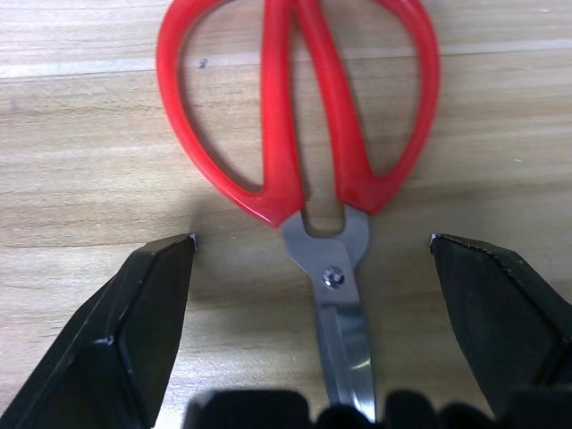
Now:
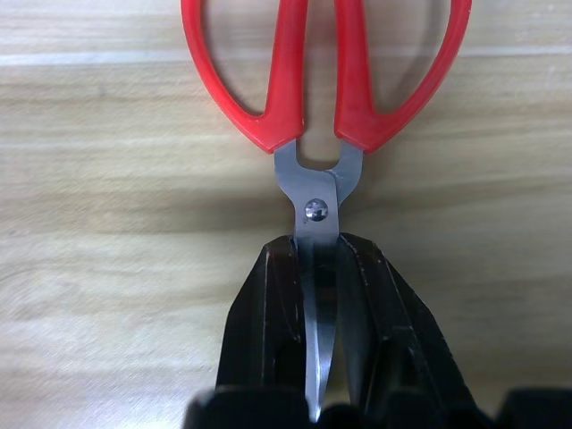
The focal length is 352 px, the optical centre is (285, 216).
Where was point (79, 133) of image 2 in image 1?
out of view
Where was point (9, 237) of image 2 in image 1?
out of view
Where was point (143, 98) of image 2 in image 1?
[55, 111]
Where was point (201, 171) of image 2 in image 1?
[110, 183]
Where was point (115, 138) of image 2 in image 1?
[27, 152]
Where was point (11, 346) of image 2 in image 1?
out of view
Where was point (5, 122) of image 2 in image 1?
out of view
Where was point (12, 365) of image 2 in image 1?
out of view
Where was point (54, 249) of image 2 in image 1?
out of view
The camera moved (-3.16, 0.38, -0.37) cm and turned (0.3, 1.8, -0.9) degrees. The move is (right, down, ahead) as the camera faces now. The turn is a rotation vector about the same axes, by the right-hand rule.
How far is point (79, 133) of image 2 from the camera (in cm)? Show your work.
Same point in image 1: out of view, so can't triangulate
Depth by eye ≈ 11.3 cm
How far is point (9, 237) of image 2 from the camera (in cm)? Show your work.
Same point in image 1: out of view, so can't triangulate
Depth by eye ≈ 10.7 cm
